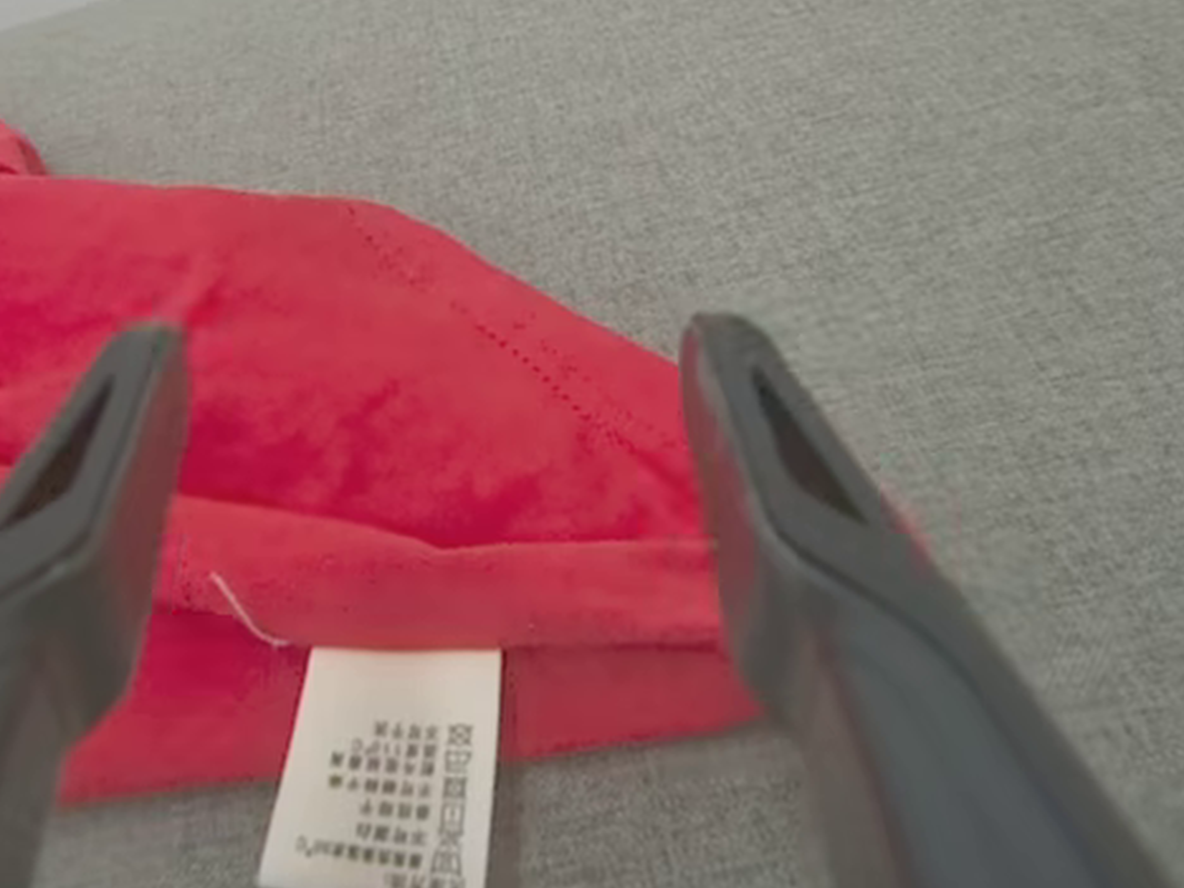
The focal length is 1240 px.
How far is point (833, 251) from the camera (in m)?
0.226
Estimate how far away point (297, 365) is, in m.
0.201
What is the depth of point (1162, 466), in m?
0.179
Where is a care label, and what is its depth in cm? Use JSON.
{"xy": [385, 785], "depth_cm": 16.1}
